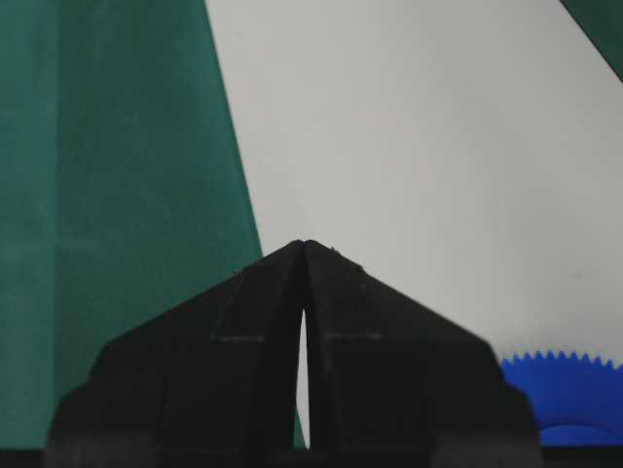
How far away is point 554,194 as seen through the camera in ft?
1.05

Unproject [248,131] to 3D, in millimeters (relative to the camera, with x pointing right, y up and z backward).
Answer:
(-35, 67, -377)

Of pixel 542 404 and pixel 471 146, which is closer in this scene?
pixel 542 404

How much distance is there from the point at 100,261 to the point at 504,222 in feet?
0.70

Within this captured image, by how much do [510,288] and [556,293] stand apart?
0.066 ft

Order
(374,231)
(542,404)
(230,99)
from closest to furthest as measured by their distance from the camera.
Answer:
(542,404) → (374,231) → (230,99)

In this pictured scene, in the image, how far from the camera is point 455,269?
30.3cm

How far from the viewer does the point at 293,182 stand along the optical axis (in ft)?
1.15

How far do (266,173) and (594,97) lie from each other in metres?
0.18

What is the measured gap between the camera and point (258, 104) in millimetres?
387

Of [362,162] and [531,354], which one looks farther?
[362,162]

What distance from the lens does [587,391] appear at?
10.34 inches

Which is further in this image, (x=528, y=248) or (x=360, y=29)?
(x=360, y=29)

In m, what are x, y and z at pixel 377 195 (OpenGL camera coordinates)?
(0.037, 0.025, -0.337)

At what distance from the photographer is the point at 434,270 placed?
0.30 m

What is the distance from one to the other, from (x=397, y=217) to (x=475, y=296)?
0.06 meters

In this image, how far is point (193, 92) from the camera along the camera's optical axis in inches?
16.04

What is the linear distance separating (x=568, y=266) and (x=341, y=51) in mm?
196

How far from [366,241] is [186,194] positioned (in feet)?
0.36

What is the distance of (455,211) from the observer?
32.3 cm

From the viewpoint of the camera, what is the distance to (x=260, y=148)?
36.8cm

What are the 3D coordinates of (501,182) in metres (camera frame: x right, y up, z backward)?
(0.101, 0.031, -0.328)

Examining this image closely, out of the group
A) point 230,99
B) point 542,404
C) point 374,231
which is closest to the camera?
point 542,404
